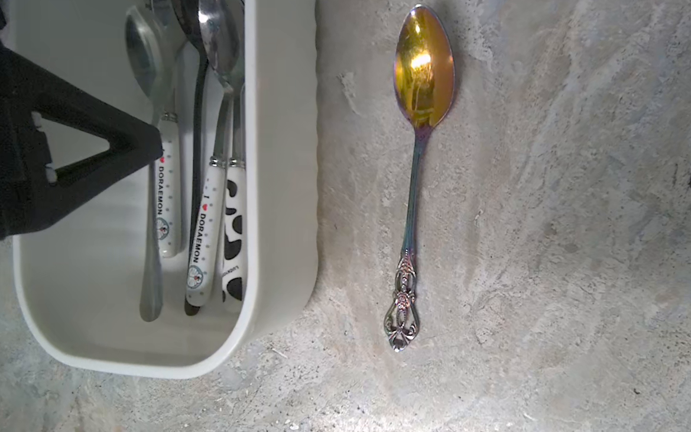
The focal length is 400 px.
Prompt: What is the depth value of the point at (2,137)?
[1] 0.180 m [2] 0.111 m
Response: [1] 0.180 m

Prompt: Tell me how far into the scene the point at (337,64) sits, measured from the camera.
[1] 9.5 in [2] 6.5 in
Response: [1] 9.5 in

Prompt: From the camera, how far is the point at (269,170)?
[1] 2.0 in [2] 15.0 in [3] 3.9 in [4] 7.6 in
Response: [4] 7.6 in

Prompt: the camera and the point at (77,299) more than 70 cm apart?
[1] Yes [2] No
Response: [2] No

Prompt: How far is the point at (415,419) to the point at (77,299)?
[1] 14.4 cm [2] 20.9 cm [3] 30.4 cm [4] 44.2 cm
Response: [2] 20.9 cm

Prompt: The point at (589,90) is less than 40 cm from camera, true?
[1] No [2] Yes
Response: [2] Yes

